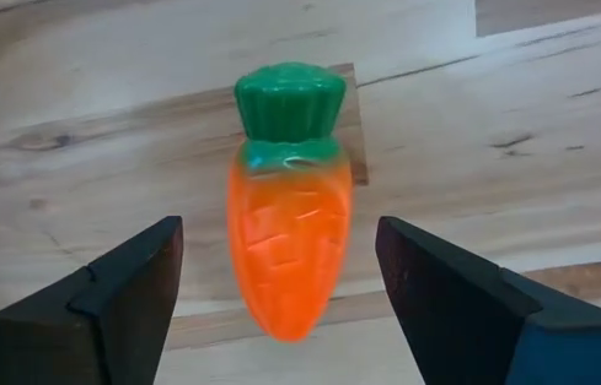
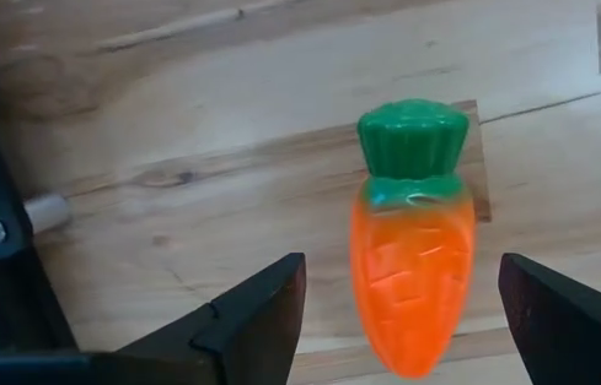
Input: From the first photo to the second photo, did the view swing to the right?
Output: no
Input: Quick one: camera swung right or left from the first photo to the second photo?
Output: left
